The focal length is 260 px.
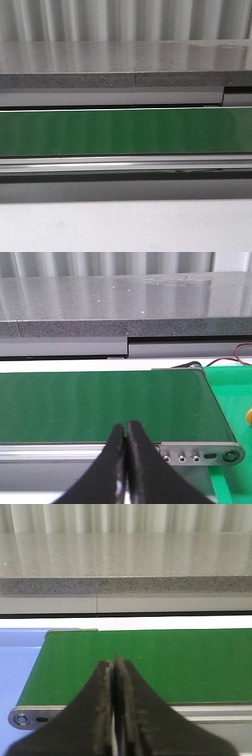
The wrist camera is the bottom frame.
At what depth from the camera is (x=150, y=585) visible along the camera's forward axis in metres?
0.549

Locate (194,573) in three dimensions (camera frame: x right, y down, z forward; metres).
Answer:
(0.147, -0.122, 0.557)

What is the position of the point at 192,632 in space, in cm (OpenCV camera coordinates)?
(9.8, 0.4, 38.4)

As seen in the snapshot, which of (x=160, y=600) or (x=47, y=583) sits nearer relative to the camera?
(x=47, y=583)

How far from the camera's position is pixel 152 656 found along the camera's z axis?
33.3 centimetres

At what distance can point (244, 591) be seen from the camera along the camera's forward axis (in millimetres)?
573

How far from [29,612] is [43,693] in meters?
0.347

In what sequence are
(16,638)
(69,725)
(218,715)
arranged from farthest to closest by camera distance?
1. (16,638)
2. (218,715)
3. (69,725)

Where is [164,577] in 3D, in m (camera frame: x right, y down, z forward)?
(0.081, -0.111, 0.541)

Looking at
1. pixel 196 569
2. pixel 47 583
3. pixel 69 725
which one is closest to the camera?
pixel 69 725

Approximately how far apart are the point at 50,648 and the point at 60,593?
23.0cm

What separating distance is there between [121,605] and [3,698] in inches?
12.40

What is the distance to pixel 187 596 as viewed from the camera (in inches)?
22.72

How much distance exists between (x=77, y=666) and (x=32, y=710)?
0.251ft

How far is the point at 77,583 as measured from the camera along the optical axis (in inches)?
21.22

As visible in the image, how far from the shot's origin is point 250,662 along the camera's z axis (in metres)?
0.325

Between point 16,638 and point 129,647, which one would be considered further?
point 16,638

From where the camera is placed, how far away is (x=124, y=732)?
0.086 meters

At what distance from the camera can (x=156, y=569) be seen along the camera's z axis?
57.9cm

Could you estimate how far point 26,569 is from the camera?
1.887 feet

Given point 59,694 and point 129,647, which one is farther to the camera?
point 129,647

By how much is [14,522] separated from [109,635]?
2.656 ft

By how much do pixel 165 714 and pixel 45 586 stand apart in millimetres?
512
